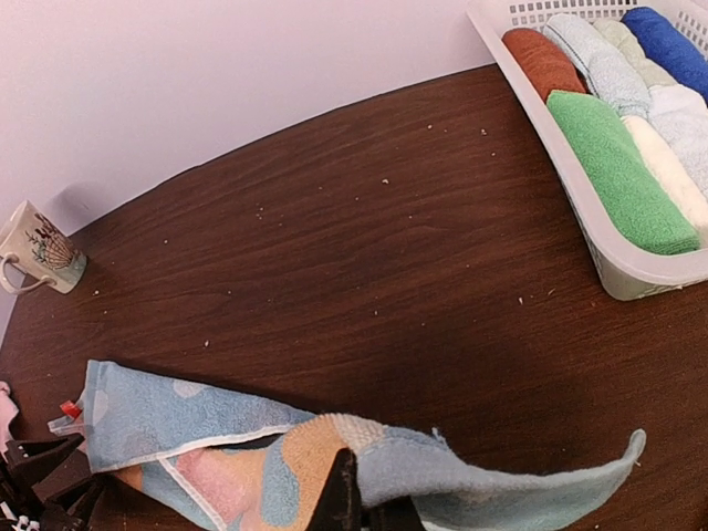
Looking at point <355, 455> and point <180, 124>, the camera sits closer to point <355, 455>.
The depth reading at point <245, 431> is 24.4 cm.
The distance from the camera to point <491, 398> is 21.8 cm.
